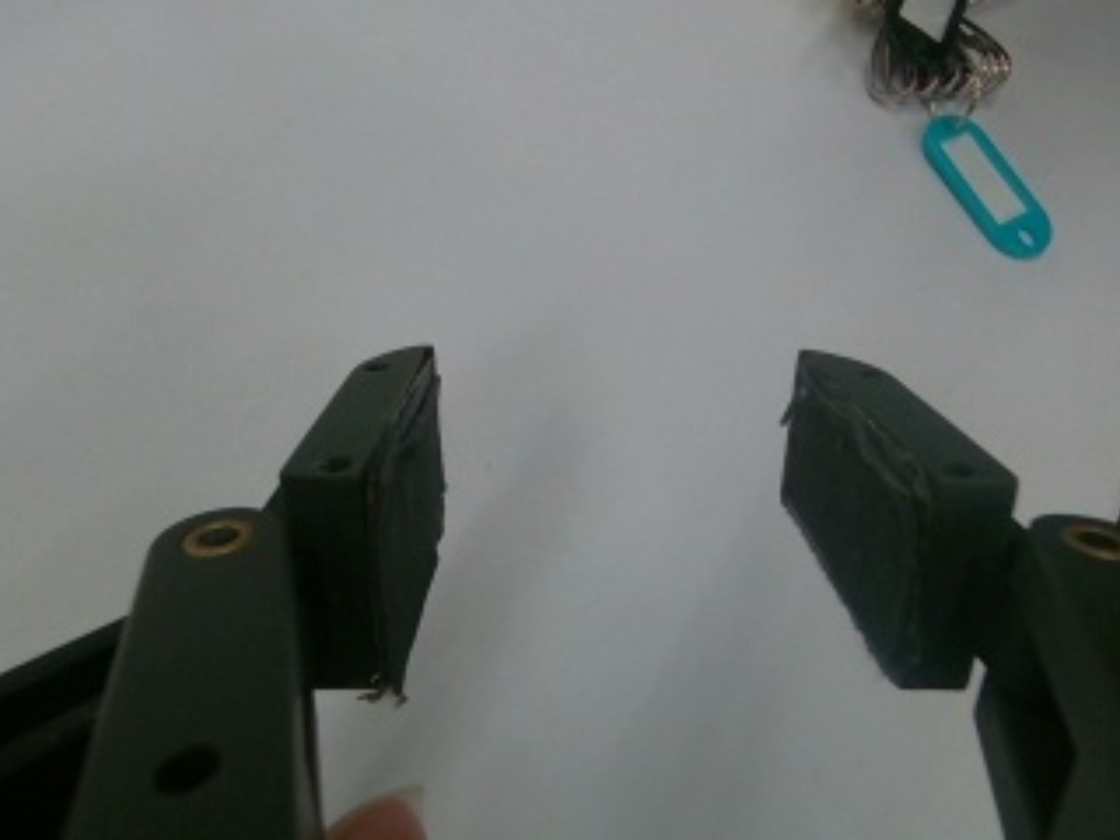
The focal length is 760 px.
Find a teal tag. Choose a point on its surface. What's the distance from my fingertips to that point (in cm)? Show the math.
Where the fingertips would meet: pixel (600, 387), depth ≈ 10.8 cm
Teal tag: pixel (967, 159), depth ≈ 21.2 cm
Forward = object depth - fingertip depth = 21.2 - 10.8 = 10.4 cm
Right of the fingertips ≈ 10.8 cm
Down from the fingertips ≈ -6.9 cm
Distance = √(forward² + right² + down²) = √(10.4² + 10.8² + (-6.9)²) = 16.5 cm
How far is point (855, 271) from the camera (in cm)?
19.5
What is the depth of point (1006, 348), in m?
0.196
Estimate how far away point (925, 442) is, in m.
0.084
